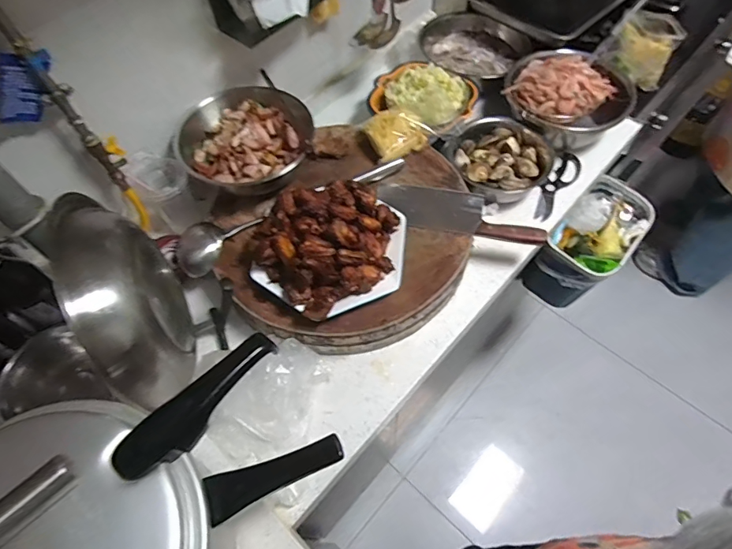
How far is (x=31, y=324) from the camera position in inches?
26.86

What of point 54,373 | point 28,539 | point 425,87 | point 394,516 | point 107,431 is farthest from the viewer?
point 394,516

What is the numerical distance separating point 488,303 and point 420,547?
924mm

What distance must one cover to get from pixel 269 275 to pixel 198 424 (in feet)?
0.945

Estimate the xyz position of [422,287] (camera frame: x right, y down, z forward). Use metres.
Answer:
(0.092, 0.021, 0.729)

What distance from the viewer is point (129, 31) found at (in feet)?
2.376

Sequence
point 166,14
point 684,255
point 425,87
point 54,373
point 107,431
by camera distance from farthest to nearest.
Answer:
point 684,255
point 425,87
point 166,14
point 54,373
point 107,431

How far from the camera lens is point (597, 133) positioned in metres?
0.935

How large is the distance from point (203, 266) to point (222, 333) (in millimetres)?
119

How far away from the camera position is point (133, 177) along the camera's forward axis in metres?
0.788

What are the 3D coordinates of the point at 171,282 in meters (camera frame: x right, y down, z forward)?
(-0.289, 0.012, 0.668)

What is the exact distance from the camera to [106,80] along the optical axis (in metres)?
0.731

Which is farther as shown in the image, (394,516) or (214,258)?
(394,516)

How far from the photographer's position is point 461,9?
44.08 inches

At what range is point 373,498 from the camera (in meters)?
1.353

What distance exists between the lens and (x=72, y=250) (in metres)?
0.523

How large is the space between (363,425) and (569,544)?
34.8 cm

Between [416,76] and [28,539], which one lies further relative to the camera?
[416,76]

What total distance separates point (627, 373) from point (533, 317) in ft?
1.159

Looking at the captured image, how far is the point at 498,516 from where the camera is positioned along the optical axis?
1374 millimetres

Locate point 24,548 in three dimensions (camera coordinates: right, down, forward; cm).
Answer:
(-29.0, 23.3, 38.2)

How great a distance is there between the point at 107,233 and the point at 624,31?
1.074 meters
